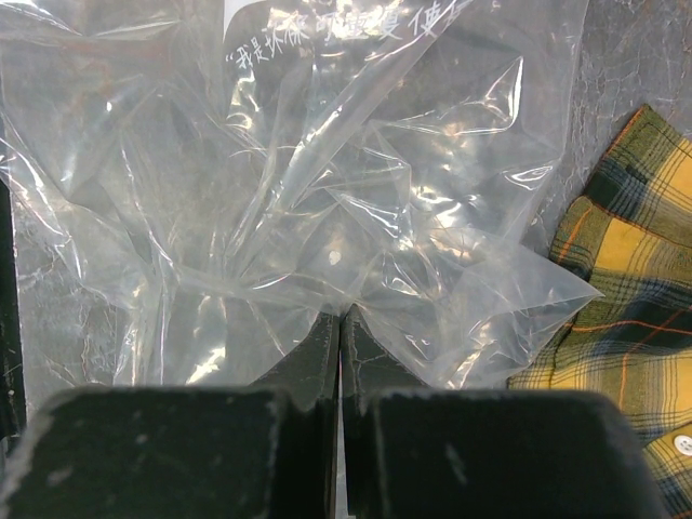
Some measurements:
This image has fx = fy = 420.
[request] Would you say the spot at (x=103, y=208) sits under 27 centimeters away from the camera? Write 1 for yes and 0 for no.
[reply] 1
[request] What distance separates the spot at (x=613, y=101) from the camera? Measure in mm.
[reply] Roughly 220 millimeters from the viewpoint.
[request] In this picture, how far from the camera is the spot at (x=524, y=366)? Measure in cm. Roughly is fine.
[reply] That's 25 centimeters.
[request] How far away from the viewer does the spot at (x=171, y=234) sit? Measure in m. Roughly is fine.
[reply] About 0.20 meters.
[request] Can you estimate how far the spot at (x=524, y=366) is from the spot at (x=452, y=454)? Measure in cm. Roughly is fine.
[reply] 24 centimeters
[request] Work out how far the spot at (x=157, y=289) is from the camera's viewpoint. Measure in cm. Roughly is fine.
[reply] 21 centimeters or so.
